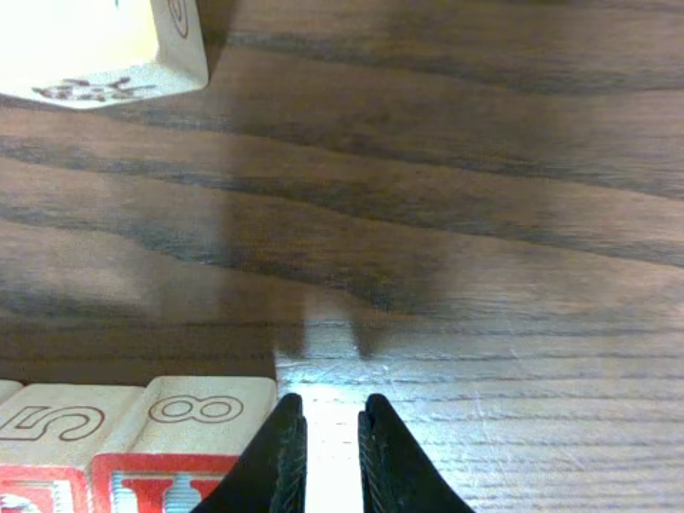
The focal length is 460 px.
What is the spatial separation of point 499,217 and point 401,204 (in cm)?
2.2

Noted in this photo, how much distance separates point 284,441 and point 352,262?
0.043 meters

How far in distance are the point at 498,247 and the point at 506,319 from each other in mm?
18

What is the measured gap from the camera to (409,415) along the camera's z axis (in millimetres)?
113

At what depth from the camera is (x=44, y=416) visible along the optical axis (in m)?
0.093

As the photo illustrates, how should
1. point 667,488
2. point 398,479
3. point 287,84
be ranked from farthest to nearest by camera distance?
point 667,488 > point 287,84 > point 398,479

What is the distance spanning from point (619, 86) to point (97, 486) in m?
0.129

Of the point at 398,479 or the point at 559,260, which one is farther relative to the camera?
the point at 559,260

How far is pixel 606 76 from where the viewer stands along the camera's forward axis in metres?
0.098

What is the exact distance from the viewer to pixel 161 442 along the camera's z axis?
0.084 m

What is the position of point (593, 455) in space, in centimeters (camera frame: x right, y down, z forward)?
(6.3, 5.0, 11.7)

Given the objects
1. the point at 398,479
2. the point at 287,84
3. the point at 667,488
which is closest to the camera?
the point at 398,479

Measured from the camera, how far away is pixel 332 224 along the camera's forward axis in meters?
0.103

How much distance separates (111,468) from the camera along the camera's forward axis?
80 millimetres

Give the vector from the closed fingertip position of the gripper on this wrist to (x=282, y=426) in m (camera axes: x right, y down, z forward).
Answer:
(-0.006, -0.005, -0.016)

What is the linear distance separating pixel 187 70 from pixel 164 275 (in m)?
0.045

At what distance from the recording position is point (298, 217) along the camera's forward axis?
0.102m

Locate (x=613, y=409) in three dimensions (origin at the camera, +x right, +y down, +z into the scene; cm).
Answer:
(6.6, 3.8, 11.5)

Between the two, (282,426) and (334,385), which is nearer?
(282,426)

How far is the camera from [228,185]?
0.100m

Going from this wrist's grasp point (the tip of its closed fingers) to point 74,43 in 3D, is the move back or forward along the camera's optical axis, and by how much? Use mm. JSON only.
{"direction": "back", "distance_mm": 29}

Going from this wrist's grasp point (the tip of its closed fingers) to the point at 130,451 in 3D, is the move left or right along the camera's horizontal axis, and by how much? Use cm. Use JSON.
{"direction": "left", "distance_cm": 3.4}

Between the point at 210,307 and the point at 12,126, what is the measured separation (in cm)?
5.7

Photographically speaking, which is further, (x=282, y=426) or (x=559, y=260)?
(x=559, y=260)

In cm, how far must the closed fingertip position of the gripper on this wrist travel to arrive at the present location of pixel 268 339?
2.3

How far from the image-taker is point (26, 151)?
0.319 ft

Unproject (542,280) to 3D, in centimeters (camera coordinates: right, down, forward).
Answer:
(4.6, 0.5, 10.7)
